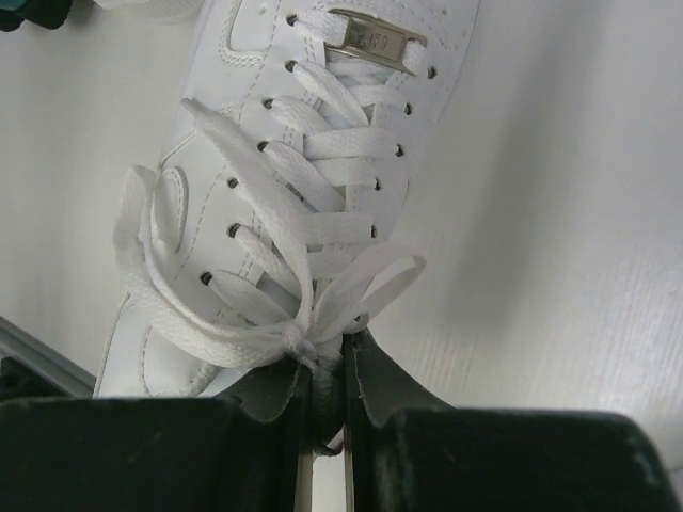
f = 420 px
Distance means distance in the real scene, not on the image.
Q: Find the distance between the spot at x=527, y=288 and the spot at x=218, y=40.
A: 22.4 cm
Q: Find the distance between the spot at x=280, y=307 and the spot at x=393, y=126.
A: 7.0 cm
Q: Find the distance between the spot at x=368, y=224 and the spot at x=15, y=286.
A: 67.3 cm
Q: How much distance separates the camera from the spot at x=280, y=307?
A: 11.5 cm
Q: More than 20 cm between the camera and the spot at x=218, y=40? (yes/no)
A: No
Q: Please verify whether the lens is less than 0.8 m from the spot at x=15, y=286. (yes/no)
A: Yes
